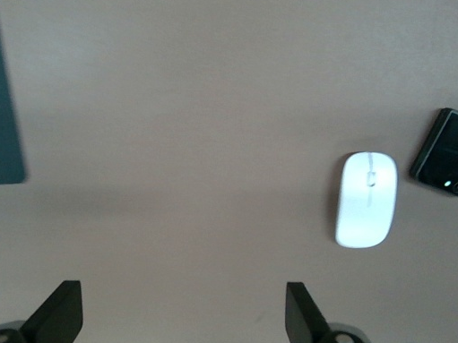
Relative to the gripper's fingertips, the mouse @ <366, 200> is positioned 18 cm to the right, 1 cm up and 21 cm forward.
